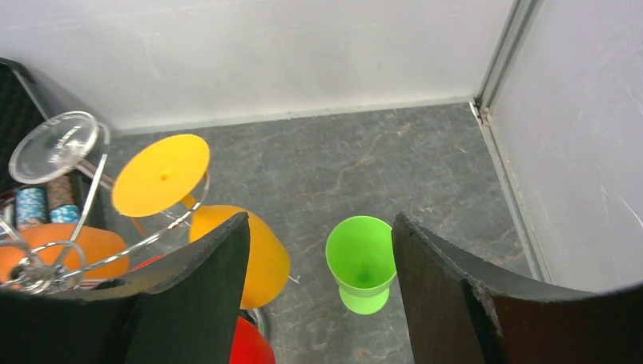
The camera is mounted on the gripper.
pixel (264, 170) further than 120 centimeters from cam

no

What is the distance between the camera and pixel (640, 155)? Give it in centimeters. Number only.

35.3

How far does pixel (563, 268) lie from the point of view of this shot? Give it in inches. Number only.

19.5

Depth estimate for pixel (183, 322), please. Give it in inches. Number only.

3.1

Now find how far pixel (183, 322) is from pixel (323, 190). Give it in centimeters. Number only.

53.1

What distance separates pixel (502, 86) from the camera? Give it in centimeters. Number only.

63.9

